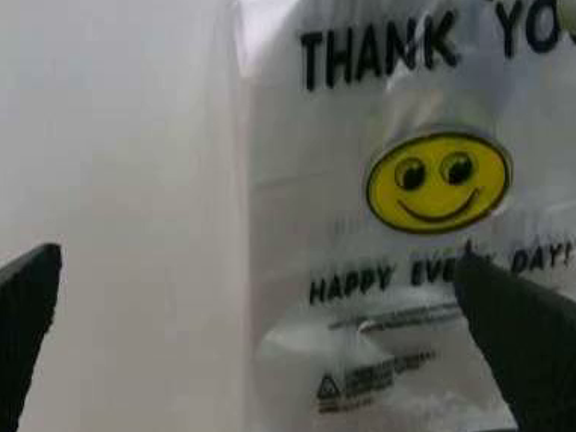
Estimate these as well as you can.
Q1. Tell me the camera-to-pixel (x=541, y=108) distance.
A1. approximately 41.6 cm

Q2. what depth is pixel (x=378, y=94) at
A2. approximately 39.2 cm

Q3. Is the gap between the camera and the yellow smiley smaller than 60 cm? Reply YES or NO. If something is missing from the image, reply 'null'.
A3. YES

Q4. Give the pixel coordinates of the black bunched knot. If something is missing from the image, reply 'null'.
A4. null

